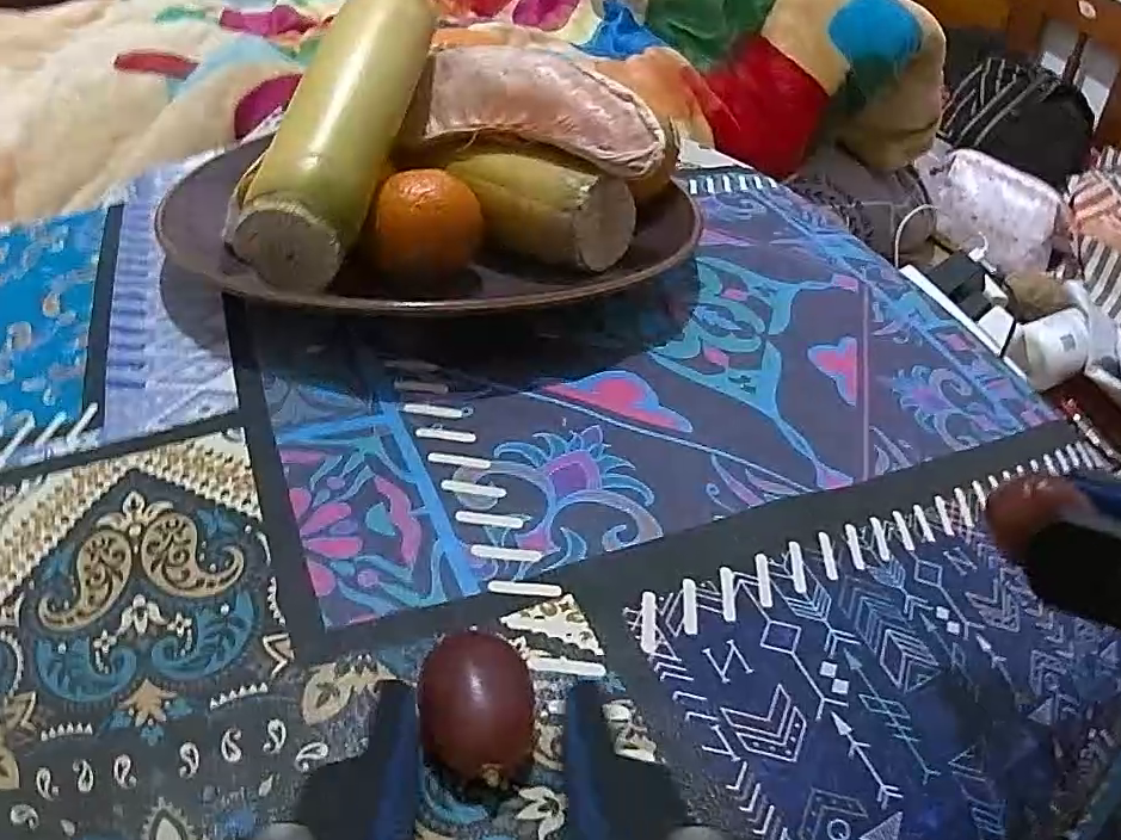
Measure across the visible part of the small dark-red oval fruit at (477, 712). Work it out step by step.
Real span ≈ 2.6 cm
Endpoints: (470, 629), (484, 783)
Span in the image = √((484 - 470)² + (783 - 629)²) = 155 px
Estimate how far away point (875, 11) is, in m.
0.491
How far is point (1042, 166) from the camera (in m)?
0.746
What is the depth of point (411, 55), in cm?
19.4
